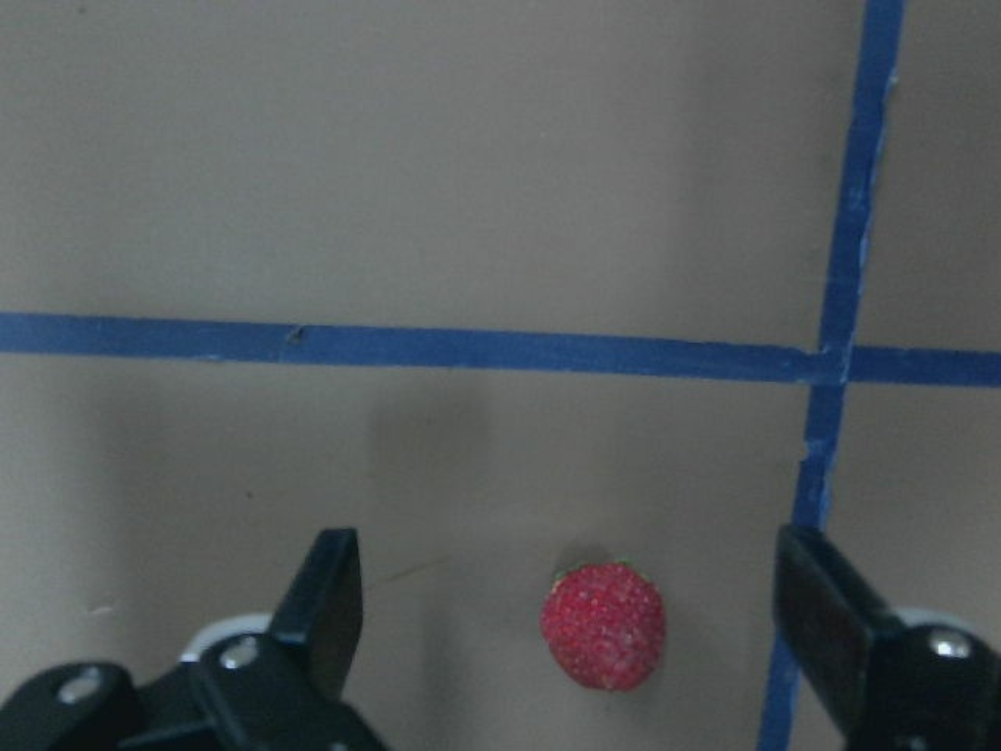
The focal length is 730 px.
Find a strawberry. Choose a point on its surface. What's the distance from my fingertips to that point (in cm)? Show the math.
Where the fingertips would meet: pixel (565, 550), depth ≈ 15.9 cm
Strawberry: pixel (602, 625), depth ≈ 17.7 cm
Forward = object depth − fingertip depth = 17.7 − 15.9 = 1.8 cm
Right of the fingertips ≈ 1.0 cm
Down from the fingertips ≈ 2.2 cm
Total distance = √(forward² + right² + down²) = √(1.8² + 1.0² + 2.2²) = 3.0 cm
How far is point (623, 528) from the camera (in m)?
0.197
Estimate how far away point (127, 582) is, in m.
0.189
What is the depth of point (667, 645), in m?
0.205
